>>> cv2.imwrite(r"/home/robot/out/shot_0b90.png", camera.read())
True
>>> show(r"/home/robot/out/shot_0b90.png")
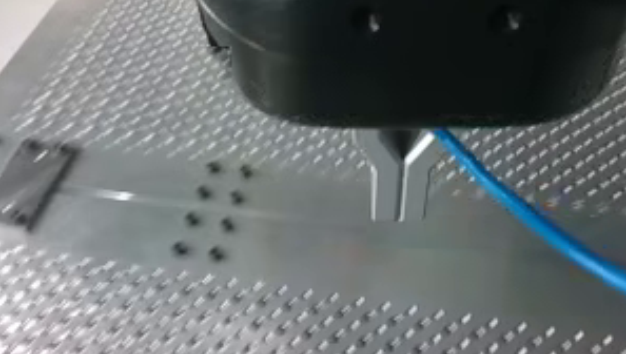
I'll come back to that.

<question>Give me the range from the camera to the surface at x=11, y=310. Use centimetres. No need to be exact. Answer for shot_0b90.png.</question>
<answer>50 cm</answer>
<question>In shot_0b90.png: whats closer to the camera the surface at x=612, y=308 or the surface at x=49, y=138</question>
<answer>the surface at x=612, y=308</answer>
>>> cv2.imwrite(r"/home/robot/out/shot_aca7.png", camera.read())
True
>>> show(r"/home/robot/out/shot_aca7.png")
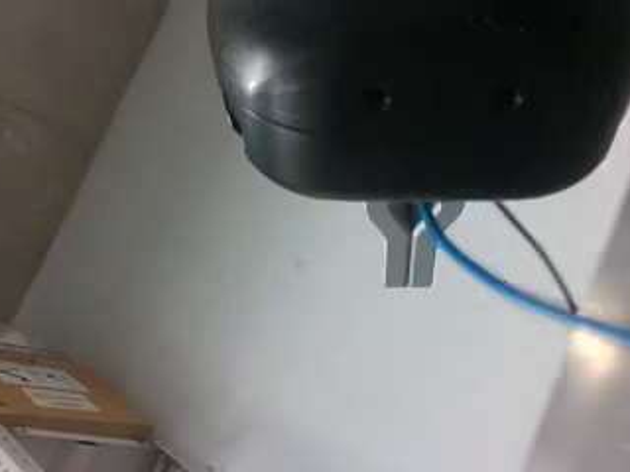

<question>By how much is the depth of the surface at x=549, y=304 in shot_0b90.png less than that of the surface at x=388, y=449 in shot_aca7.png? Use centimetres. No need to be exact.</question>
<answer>67 cm</answer>
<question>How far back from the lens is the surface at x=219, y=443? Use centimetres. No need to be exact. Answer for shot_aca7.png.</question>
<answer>140 cm</answer>
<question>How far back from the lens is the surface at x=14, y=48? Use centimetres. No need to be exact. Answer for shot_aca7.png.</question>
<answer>207 cm</answer>
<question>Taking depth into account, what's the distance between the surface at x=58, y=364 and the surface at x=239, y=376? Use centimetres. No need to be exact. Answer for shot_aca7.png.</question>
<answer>57 cm</answer>
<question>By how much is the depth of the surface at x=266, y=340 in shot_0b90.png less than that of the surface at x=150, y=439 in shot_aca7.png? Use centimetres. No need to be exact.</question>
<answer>103 cm</answer>
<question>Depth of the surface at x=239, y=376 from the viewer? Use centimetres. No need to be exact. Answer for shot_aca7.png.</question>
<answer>145 cm</answer>
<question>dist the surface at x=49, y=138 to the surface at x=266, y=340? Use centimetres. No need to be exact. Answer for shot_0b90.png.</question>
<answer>30 cm</answer>
